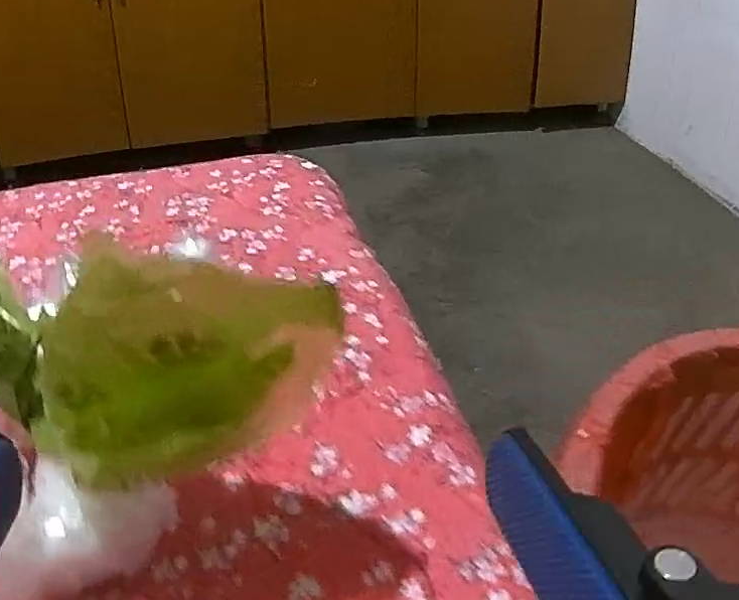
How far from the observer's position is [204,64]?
1447 millimetres

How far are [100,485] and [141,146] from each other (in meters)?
1.568

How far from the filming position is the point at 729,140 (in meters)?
1.440

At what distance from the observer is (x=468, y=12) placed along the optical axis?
155.1cm

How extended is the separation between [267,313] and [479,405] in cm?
86.3

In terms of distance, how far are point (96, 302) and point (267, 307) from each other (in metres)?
0.037

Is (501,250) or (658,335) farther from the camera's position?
(501,250)

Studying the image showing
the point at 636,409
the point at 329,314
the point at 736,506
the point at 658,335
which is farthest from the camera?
the point at 658,335

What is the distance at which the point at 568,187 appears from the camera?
1.547 metres

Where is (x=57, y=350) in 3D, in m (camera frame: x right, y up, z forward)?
(-0.065, -0.011, 0.118)

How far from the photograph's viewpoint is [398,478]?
222 mm

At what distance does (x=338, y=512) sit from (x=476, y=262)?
3.589 ft

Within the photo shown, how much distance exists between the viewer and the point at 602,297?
1181 mm

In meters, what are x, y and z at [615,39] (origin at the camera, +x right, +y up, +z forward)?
(0.799, 0.785, 1.706)

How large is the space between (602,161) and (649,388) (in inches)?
63.26

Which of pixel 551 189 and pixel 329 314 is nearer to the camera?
pixel 329 314

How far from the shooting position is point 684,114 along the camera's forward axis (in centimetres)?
159.6

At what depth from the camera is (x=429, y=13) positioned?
1529 millimetres

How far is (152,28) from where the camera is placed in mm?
1353

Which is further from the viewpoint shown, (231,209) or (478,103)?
(478,103)

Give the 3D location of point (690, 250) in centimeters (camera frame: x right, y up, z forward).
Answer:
(77.0, 10.8, 133.0)

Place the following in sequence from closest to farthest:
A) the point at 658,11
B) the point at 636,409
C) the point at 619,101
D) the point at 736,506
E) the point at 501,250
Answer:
the point at 636,409 → the point at 736,506 → the point at 501,250 → the point at 658,11 → the point at 619,101

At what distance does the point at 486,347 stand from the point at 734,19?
1.137 metres
